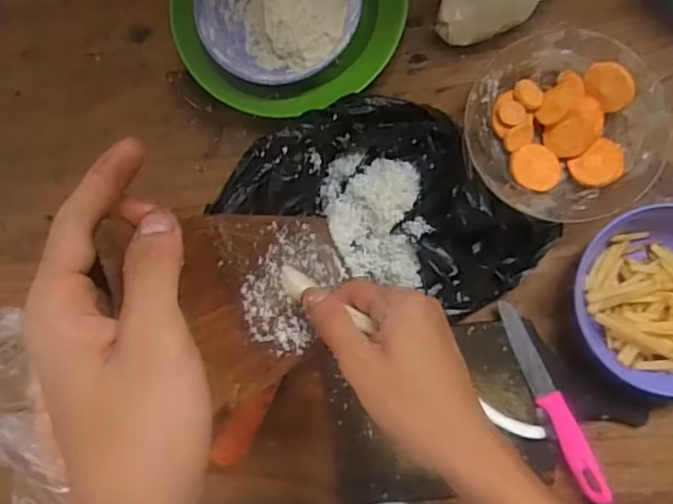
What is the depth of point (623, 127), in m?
0.492
